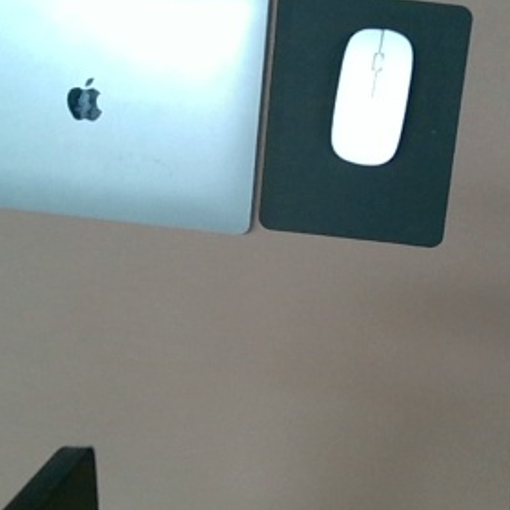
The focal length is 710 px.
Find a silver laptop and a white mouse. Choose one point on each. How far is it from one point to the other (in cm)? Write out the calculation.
Silver laptop: pixel (77, 91), depth ≈ 60.7 cm
White mouse: pixel (376, 61), depth ≈ 59.1 cm
Gap across the image ≈ 25.8 cm
Depth gap = 60.7 − 59.1 = 1.6 cm
Straight-line distance = √(gap across the image² + depth gap²) = √(25.8² + 1.6²) = 25.8 cm
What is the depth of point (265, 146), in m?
0.616
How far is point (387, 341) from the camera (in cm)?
64.9
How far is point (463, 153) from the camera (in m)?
0.615
